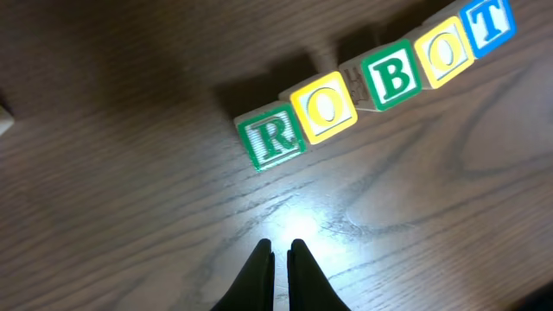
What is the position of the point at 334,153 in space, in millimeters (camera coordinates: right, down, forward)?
(37, -2, 185)

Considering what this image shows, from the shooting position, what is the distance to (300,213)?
0.189 meters

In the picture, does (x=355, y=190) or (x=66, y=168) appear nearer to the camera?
(x=66, y=168)

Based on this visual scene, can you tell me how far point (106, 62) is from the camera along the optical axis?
148mm

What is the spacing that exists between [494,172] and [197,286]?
0.235 meters

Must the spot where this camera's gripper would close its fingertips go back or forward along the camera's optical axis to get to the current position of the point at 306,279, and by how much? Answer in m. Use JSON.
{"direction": "back", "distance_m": 0.027}

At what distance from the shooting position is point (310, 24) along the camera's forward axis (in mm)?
165

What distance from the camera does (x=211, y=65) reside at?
0.159 metres

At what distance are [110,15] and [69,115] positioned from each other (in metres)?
0.057

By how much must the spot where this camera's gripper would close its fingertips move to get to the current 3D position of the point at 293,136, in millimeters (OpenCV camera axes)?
(9, -44, 51)

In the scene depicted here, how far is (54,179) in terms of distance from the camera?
0.508ft

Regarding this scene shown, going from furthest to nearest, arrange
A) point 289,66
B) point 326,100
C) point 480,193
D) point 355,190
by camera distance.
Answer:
point 480,193
point 355,190
point 289,66
point 326,100

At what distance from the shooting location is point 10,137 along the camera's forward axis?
0.481ft

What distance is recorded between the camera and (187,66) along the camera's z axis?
0.513ft

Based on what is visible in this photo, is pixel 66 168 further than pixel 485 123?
No

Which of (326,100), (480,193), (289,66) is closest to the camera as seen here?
(326,100)

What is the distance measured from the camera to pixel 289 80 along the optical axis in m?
0.169

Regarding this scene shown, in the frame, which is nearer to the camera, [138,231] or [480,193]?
[138,231]

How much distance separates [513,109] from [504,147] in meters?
0.029

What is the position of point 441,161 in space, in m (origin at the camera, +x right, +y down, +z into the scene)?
(0.118, 0.004, 0.203)

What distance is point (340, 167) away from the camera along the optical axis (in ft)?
0.617

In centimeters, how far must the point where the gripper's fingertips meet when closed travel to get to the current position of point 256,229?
9.2

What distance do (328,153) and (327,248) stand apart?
6.9 cm

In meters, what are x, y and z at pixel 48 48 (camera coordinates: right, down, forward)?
(-0.117, -0.055, 0.142)

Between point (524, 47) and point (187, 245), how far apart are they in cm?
26.9

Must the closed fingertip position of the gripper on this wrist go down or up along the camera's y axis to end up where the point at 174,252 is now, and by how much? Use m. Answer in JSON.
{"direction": "down", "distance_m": 0.028}

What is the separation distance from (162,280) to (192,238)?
0.112 feet
